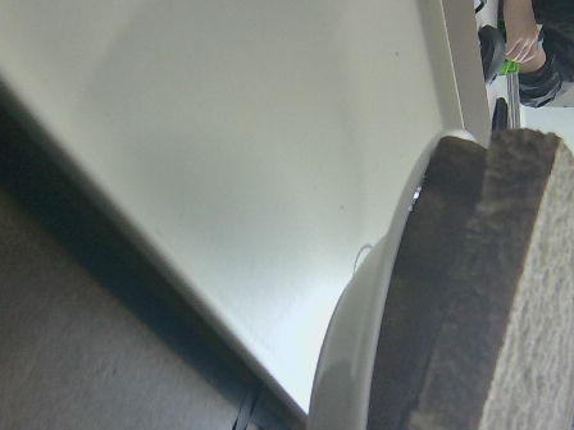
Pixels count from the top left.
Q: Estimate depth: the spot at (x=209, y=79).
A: 19.5 centimetres
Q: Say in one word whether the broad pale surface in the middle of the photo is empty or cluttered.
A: Empty
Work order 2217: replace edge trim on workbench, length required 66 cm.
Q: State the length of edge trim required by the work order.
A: 66 cm
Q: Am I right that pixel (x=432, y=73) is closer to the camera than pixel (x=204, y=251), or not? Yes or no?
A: no
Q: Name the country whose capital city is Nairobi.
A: Kenya
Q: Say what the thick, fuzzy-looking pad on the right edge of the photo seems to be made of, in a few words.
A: Foam or felt-like material
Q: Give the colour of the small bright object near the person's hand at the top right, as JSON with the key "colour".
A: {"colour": "green"}
